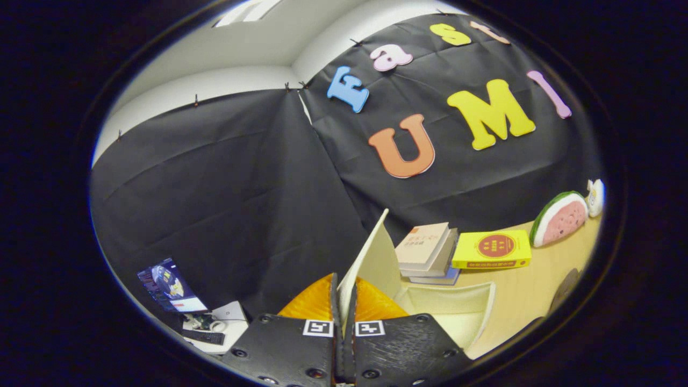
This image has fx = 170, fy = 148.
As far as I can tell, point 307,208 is 94 cm from the camera.
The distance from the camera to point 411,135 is 77 cm.
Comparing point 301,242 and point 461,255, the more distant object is point 301,242.
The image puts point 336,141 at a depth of 102 cm.
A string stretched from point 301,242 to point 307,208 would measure 21 cm.
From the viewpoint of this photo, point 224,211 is 69 cm away.
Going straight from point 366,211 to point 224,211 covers 82 cm.
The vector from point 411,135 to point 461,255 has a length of 65 cm.
